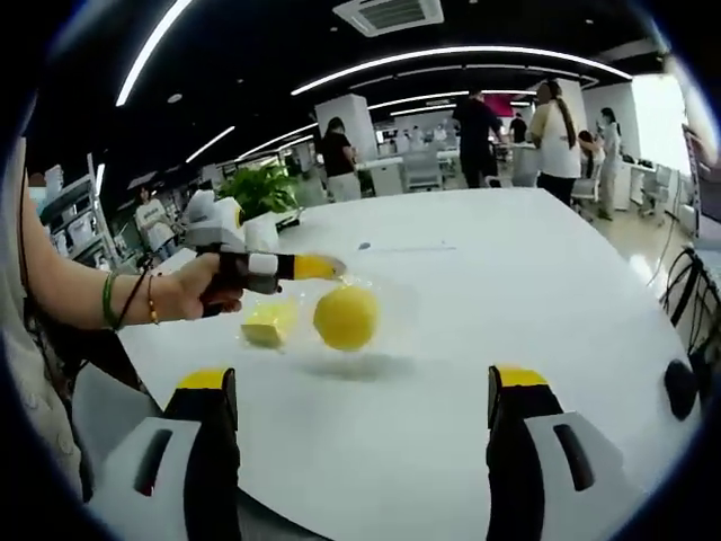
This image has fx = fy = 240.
- If the photo is revealed on screen with an upward wipe, which of the round yellow silicone sample or the potted green plant shows up first?
A. the potted green plant B. the round yellow silicone sample
- B. the round yellow silicone sample
- Turn the image a quarter turn anticlockwise: which of the round yellow silicone sample or the potted green plant is then nearer the left-hand edge?
A. the round yellow silicone sample B. the potted green plant
- B. the potted green plant
